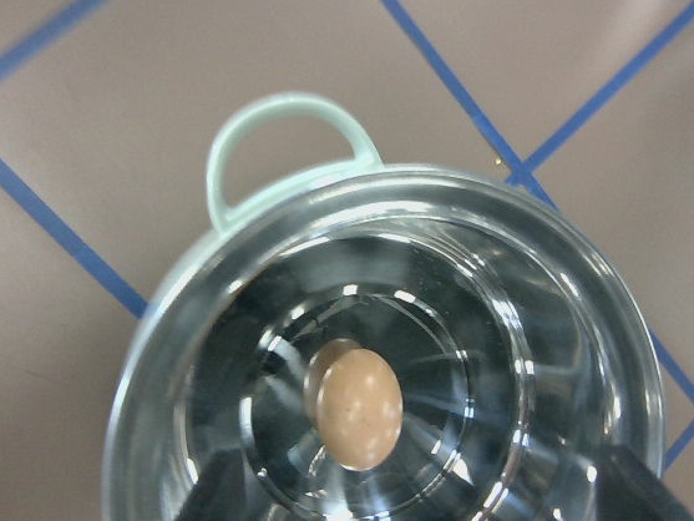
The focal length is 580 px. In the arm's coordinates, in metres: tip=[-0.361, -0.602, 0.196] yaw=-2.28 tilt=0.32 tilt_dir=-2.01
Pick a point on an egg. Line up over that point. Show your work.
Egg: at (351, 389)
Where the gripper would land: (307, 358)
Error right in the image ≈ 0.013 m
Error up in the image ≈ -0.007 m
Image right, in the arm's axes = (cos(yaw), sin(yaw)) = (cos(-2.28), sin(-2.28)) = (-0.651, -0.759)
Image up, in the arm's axes = (-sin(yaw), cos(yaw)) = (0.759, -0.651)
Move = error right × image right + error up × image up = 0.013 × (-0.651, -0.759) + (-0.007) × (0.759, -0.651) = (-0.014, -0.005) m
Target = tip + move = (-0.361, -0.602) + (-0.014, -0.005) = (-0.375, -0.607) m
Distance to move = √((-0.014)² + (-0.005)²) = 0.015 m
Already lined up (within 0.02 m)? 0.015 < 0.02, so yes
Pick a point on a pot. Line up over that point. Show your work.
Pot: at (510, 332)
Where the gripper would land: (307, 358)
Error right in the image ≈ 0.108 m
Error up in the image ≈ 0.011 m
Image right, in the arm's axes = (cos(yaw), sin(yaw)) = (cos(-2.28), sin(-2.28)) = (-0.651, -0.759)
Image up, in the arm's axes = (-sin(yaw), cos(yaw)) = (0.759, -0.651)
Move = error right × image right + error up × image up = 0.108 × (-0.651, -0.759) + 0.011 × (0.759, -0.651) = (-0.062, -0.089) m
Target = tip + move = (-0.361, -0.602) + (-0.062, -0.089) = (-0.423, -0.691) m
Distance to move = √((-0.062)² + (-0.089)²) = 0.108 m
Already lined up (within 0.02 m)? 0.108 ≥ 0.02, so no
